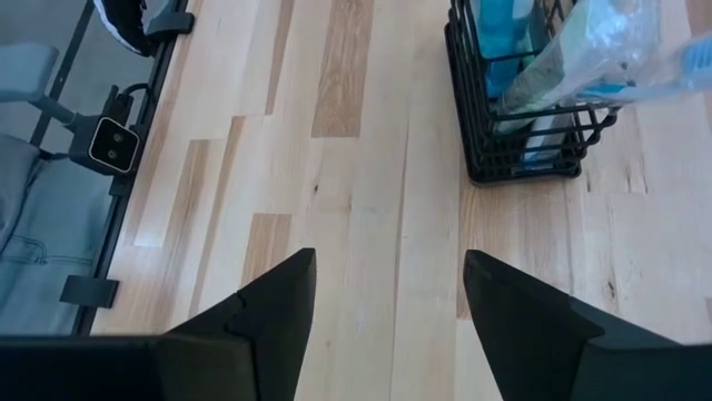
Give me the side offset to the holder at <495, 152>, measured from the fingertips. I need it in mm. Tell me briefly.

Approximately 82 mm to the right.

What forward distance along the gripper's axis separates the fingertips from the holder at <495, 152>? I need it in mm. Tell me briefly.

141 mm from the fingertips.

